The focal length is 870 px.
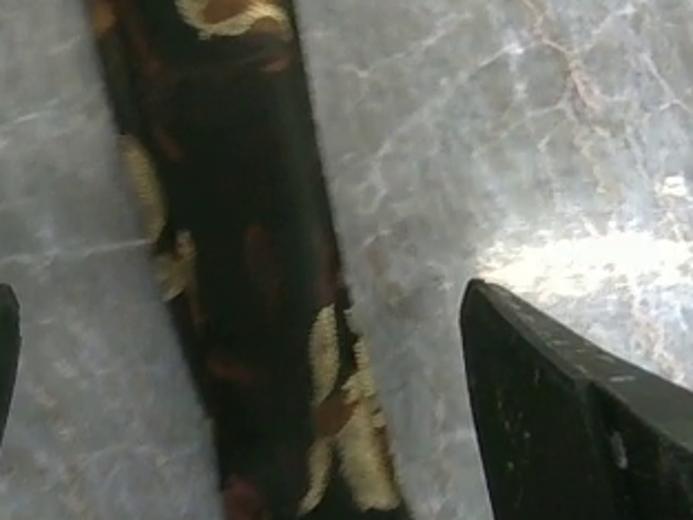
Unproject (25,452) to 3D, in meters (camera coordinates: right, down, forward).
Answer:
(-0.067, 0.040, 0.177)

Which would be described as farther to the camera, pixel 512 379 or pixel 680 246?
pixel 680 246

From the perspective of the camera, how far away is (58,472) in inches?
7.02

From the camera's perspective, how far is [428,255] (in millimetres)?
172

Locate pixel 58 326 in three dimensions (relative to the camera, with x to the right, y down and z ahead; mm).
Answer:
(-58, 13, 171)

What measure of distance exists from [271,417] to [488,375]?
3.8 cm

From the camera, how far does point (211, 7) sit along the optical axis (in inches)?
5.56

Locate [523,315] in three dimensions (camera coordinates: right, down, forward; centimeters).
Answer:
(2.5, 0.8, 12.9)

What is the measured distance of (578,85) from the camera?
16.6 centimetres

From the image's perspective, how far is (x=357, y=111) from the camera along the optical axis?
6.48 inches

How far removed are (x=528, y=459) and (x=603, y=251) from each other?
6.8 cm

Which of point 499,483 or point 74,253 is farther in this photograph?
point 74,253

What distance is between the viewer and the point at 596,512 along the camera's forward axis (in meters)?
0.10

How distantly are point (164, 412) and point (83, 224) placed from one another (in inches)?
1.65

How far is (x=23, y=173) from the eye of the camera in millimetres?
163

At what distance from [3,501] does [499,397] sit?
0.11 m

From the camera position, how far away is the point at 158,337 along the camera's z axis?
17.3cm

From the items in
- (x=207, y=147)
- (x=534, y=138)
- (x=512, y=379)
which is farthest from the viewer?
(x=534, y=138)

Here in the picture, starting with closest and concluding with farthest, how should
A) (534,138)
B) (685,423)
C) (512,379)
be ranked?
(685,423) < (512,379) < (534,138)

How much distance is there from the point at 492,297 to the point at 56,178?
0.09 m

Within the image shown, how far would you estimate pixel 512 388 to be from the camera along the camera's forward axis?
0.12 m

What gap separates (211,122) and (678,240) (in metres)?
0.09

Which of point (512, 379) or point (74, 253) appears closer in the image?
point (512, 379)
